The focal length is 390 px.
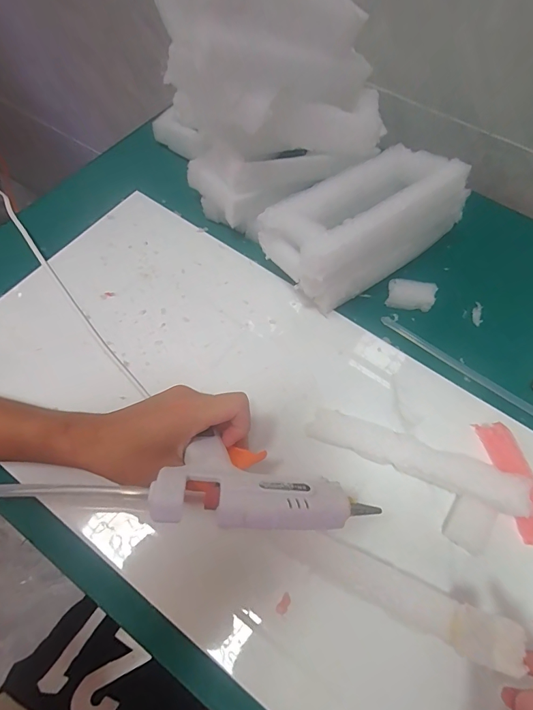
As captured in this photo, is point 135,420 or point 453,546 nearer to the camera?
point 135,420

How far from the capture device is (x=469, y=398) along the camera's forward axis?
36.9 cm

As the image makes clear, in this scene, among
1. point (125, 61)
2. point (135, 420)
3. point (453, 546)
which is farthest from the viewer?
point (125, 61)

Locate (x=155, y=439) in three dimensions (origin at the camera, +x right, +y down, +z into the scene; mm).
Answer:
(-78, 60, 271)

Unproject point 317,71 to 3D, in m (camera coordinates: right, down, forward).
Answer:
(0.045, -0.251, 0.342)

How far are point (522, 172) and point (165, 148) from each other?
464 millimetres

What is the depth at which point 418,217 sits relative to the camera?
365 mm

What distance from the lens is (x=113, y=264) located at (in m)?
0.415

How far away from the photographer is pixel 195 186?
436mm

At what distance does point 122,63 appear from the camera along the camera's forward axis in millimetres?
930

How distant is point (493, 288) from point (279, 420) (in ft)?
0.983

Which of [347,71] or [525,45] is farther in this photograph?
[525,45]

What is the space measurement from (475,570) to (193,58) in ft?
1.441

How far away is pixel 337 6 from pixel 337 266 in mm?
205

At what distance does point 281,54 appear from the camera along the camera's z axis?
12.44 inches

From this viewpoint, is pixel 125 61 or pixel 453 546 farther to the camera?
pixel 125 61

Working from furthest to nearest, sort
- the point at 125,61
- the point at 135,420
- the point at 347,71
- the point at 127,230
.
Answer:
the point at 125,61, the point at 127,230, the point at 347,71, the point at 135,420

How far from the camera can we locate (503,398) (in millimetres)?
374

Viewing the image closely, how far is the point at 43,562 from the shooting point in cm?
96.8

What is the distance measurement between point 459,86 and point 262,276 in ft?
1.172

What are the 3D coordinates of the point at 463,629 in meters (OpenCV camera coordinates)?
(0.132, 0.184, 0.258)

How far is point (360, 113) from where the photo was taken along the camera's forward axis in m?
0.384

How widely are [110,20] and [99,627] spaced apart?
3.497 ft
